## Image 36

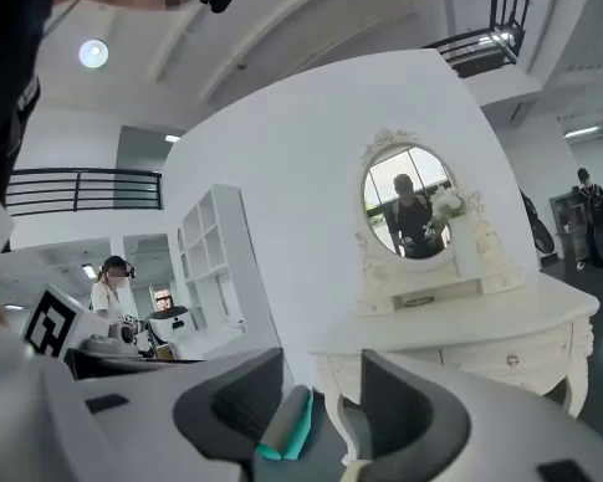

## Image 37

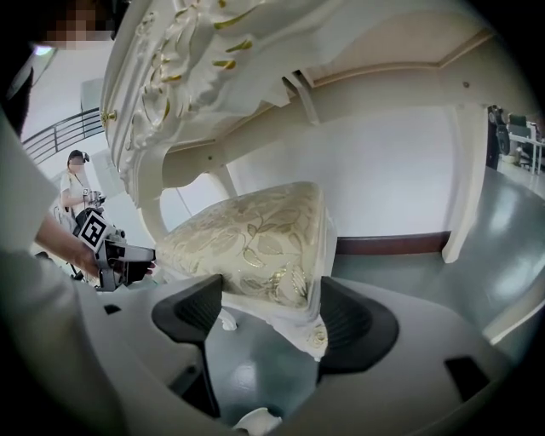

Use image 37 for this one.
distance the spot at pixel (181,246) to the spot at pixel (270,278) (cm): 10.1
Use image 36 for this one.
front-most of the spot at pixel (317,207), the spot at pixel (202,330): spot at pixel (317,207)
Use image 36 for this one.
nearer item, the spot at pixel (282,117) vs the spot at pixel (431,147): spot at pixel (431,147)
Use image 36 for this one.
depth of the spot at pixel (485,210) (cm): 57.3
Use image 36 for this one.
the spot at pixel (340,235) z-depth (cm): 100.8
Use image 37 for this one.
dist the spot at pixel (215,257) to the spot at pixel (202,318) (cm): 4.8
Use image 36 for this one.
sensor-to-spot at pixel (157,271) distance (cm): 424.9
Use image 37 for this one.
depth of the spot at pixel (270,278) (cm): 8.0
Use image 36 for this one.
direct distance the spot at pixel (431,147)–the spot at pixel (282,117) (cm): 102.0
